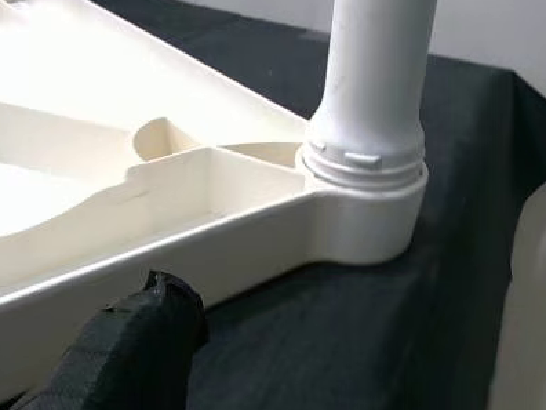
Could you estimate how far pixel (446, 122) is from the camera? In centimetres, please.
Answer:
41.1
Pixel (352, 290) is it farther from camera than pixel (479, 158)? Write 1 for yes and 0 for no.
Answer:
0
Along the viewing direction, how far away is pixel (389, 31)? In centimetres, please.
Answer:
20.9
Which one's nearer, pixel (346, 340) or pixel (524, 54)?
Answer:
pixel (346, 340)
distance pixel (446, 122) and pixel (352, 290)
In centimetres, please.
Answer:
21.1
In this photo, does pixel (381, 158) lie less than 10 centimetres from the point the shot was taken from? Write 1 for yes and 0 for no.
Answer:
0
What is the Euclidean distance between pixel (524, 54) and pixel (381, 158)? In centimetres, please.
Answer:
34.7
